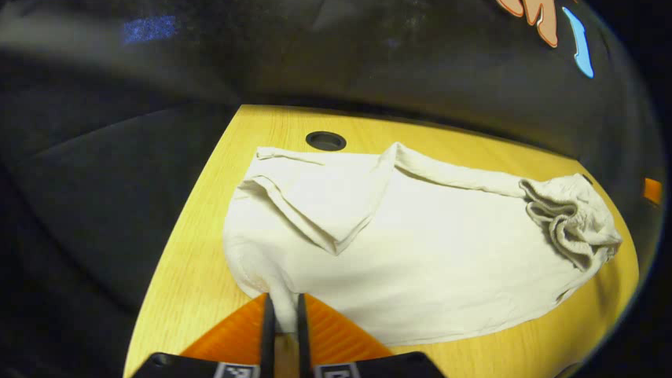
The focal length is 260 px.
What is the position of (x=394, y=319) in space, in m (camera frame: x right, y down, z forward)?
(0.033, 0.073, 0.109)

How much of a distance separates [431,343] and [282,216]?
0.12 meters

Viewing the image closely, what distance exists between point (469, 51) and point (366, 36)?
128mm

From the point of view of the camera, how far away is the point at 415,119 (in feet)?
0.99

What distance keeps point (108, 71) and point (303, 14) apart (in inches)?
8.38

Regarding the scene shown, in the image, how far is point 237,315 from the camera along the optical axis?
3.56 inches

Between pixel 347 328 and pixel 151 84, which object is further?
pixel 151 84

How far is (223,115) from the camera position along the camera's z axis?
256mm

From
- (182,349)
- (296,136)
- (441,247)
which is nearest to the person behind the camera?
(182,349)

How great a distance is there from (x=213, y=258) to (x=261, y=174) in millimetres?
75

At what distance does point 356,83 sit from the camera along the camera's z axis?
0.826 ft

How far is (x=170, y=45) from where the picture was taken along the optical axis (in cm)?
16.9

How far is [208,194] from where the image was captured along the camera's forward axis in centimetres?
15.4

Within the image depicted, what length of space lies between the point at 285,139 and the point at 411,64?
6.60 inches

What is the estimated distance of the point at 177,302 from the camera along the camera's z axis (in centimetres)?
9.4

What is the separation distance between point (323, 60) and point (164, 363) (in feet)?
0.91

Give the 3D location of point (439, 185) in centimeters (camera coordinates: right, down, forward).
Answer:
(8.7, -0.3, 19.8)

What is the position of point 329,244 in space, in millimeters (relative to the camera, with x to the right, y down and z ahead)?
(-3, 35, 137)

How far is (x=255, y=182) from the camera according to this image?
0.16m

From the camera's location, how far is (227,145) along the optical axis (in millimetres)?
202

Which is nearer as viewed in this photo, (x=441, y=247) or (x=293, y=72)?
(x=441, y=247)

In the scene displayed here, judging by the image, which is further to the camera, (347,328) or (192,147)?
(192,147)

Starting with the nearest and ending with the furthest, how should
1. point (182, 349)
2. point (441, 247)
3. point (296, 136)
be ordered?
point (182, 349) → point (441, 247) → point (296, 136)
